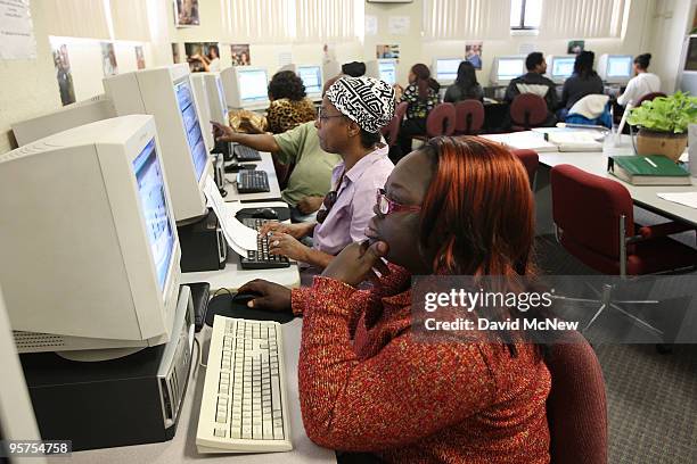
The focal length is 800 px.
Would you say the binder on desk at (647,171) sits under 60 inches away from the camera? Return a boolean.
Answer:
false
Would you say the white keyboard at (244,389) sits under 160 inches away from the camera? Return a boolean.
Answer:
true
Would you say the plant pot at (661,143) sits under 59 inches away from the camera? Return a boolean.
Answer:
false
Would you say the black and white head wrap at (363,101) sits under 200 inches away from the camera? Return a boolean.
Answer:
true
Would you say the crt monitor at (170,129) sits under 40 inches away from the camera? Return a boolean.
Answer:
false
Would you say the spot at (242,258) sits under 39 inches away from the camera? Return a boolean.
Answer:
false
